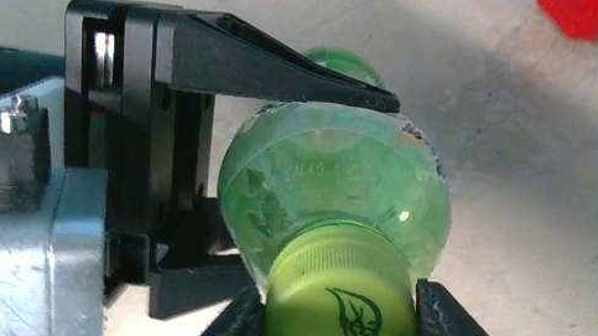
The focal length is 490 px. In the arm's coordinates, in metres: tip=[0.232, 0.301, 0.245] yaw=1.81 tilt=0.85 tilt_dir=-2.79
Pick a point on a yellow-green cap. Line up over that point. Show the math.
Yellow-green cap: pixel (341, 327)
Going straight down, the gripper lands at: (342, 310)
Error right in the picture ≈ 0.000 m
Error up in the picture ≈ -0.003 m
Picture right, in the arm's axes = (cos(yaw), sin(yaw)) = (cos(1.81), sin(1.81)) = (-0.237, 0.972)
Picture up, in the arm's axes = (-sin(yaw), cos(yaw)) = (-0.972, -0.237)
Move = error right × picture right + error up × picture up = 0.000 × (-0.237, 0.972) + (-0.003) × (-0.972, -0.237) = (0.003, 0.001) m
Goal = tip + move = (0.232, 0.301) + (0.003, 0.001) = (0.235, 0.302) m
Length of the move = √(0.003² + 0.001²) = 0.003 m
Lined up to begin with (within 0.02 m)? 0.003 < 0.02, so yes
